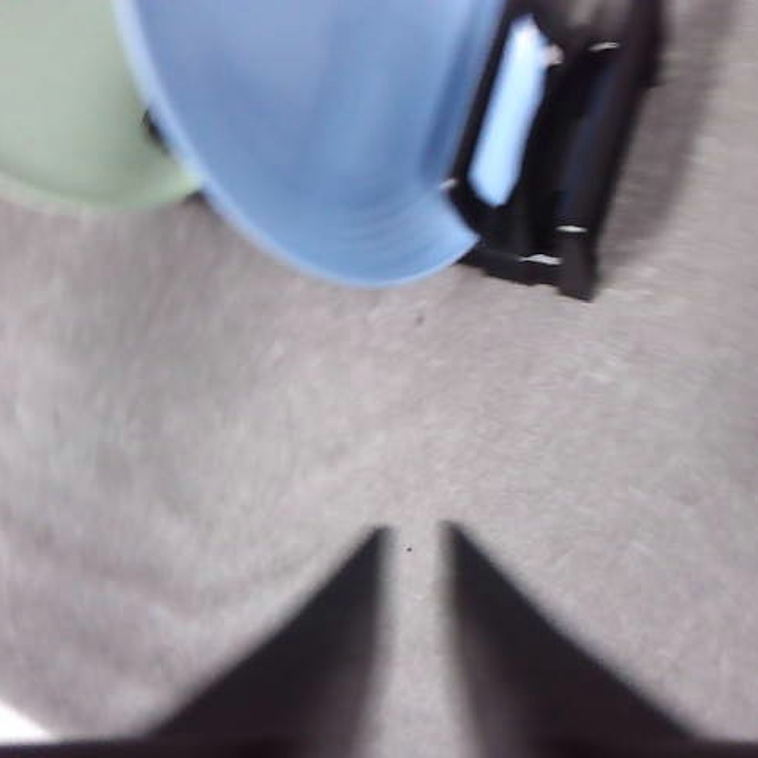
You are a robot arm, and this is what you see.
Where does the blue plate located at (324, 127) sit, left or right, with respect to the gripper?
Left
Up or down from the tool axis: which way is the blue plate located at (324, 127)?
Up
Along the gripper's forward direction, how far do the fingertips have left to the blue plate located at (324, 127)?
19.1 cm
